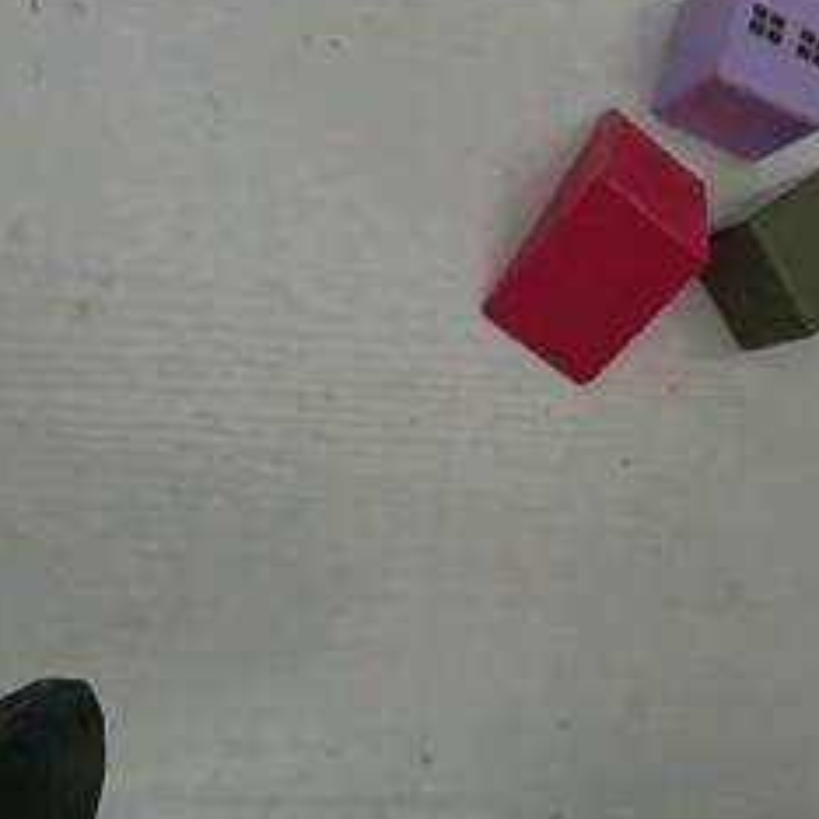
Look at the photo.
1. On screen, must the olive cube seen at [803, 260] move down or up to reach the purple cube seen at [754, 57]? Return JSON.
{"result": "up"}
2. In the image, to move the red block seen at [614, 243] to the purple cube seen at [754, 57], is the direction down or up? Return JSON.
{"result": "up"}
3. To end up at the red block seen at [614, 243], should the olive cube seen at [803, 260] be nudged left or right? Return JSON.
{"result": "left"}
